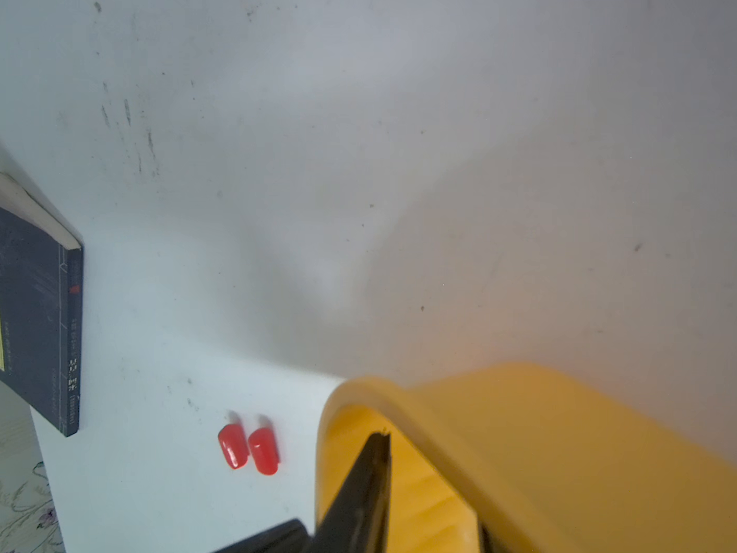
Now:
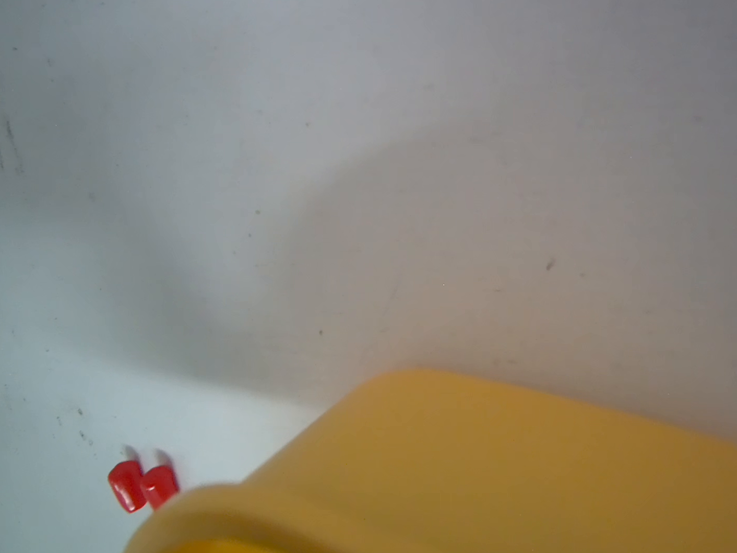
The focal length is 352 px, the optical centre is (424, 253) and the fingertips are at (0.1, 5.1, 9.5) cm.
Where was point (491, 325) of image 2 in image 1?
[581, 301]
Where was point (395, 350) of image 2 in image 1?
[490, 324]
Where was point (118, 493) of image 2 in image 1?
[225, 450]
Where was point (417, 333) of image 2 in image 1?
[511, 309]
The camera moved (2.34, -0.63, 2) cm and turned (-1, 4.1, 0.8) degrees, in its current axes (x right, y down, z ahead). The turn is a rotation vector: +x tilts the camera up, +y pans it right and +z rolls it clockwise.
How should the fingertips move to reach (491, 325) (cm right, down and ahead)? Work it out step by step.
In image 1: (581, 301)
Lens distortion: small
With the camera's turn undone = (581, 301) rotated by (1, -4.1, -0.8) degrees = (552, 292)
Disparity in x = 552 - 491 = 61 px
Pixels from centre = 552 - 424 = 128 px
Depth = (focal length × move right - pixels from centre × move ahead) / disparity = (352 × 2.34 - 128 × 2) / 61 = (823.68 - 256) / 61 = 567.68 / 61 = 9.3 cm
Right of the camera = (x - centre x) × depth / focal length = (491 - 424) × 9.3 / 352 = 1.8 cm
Down from the camera = (y - centre y) × depth / focal length = (325 - 253) × 9.3 / 352 = 1.9 cm
From the fingertips = (right, down, depth) - fingertips = (1.8, 1.9, 9.3) - (0.1, 5.1, 9.5) = (1.7, -3.2, -0.2) cm
If I closed now, would that point be between the fingertips? no
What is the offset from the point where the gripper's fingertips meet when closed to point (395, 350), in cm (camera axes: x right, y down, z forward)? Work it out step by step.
In image 1: (490, 324)
Lens distortion: small
With the camera's turn undone = (490, 324) rotated by (1, -4.1, -0.8) degrees = (465, 316)
Disparity in x = 465 - 395 = 70 px
Pixels from centre = 465 - 424 = 41 px
Depth = (focal length × move right - pixels from centre × move ahead) / disparity = (352 × 2.34 - 41 × 2) / 70 = (823.68 - 82) / 70 = 741.68 / 70 = 10.6 cm
Right of the camera ≈ -0.9 cm
Down from the camera ≈ 2.7 cm
From the fingertips = (right, down, depth) - fingertips = (-0.9, 2.7, 10.6) - (0.1, 5.1, 9.5) = (-1.0, -2.4, 1.1) cm
If I closed now, would that point be between the fingertips? no
